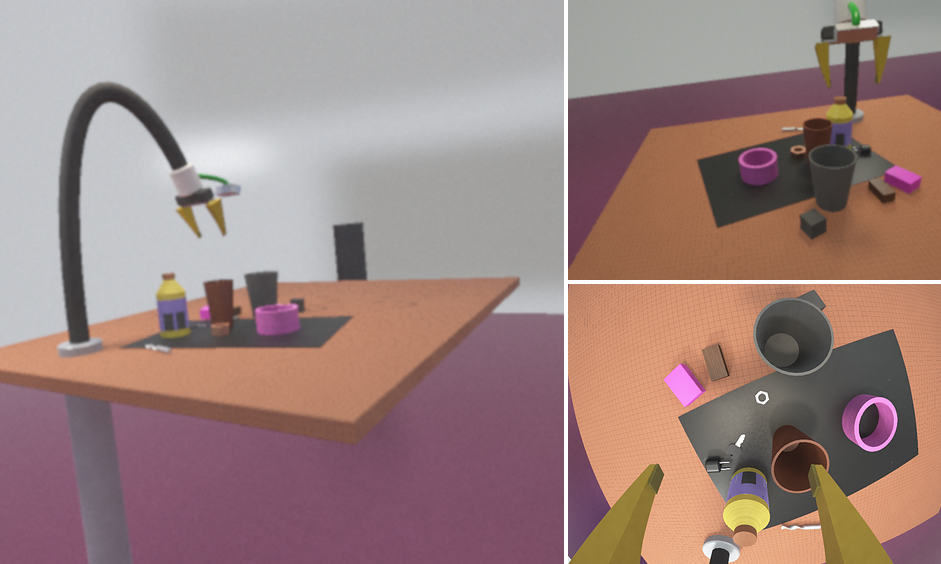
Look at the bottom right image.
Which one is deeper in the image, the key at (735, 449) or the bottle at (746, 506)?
key
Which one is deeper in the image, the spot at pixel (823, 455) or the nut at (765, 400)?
nut at (765, 400)
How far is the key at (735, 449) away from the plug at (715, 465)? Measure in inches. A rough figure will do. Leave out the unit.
2
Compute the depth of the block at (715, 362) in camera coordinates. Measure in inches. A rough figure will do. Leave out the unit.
11
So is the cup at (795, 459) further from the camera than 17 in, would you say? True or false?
False
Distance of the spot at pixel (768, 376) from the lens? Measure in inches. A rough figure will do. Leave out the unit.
12
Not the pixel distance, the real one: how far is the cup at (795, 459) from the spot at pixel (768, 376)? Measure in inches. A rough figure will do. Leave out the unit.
5
